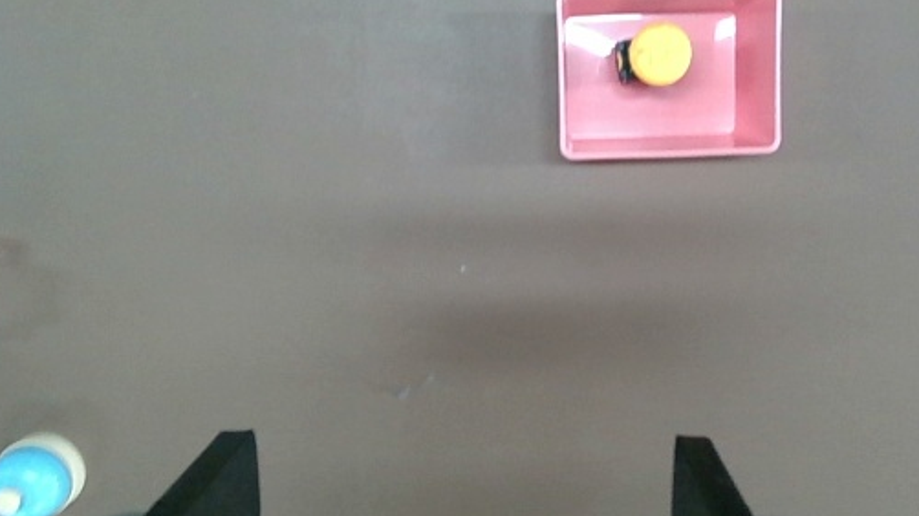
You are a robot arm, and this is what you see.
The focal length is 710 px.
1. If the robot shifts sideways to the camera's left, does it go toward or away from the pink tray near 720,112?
away from
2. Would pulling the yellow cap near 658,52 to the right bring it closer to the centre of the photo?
no
